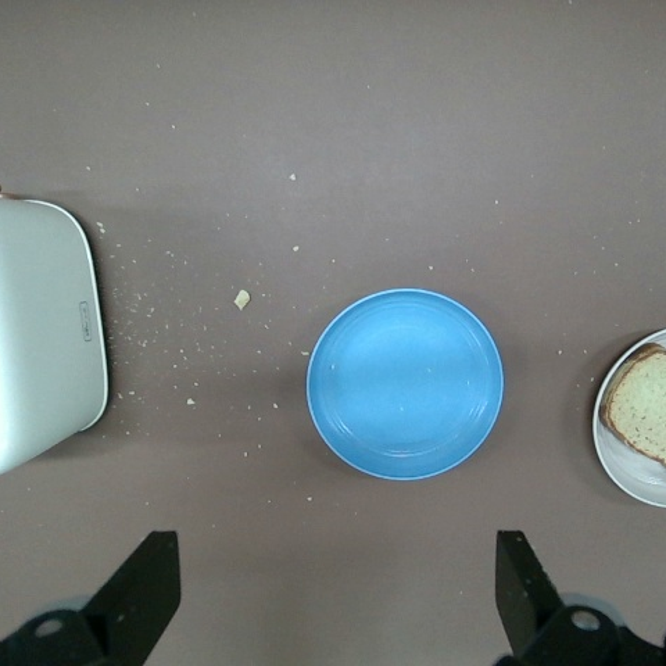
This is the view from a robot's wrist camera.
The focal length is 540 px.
Does hugging the right side of the frame give less or more clearance from the toaster than hugging the left side? Return JSON. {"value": "more"}
From the camera's perspective, should a hand pushing the toaster sideways away from the gripper start on its left or right side? Return JSON. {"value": "right"}
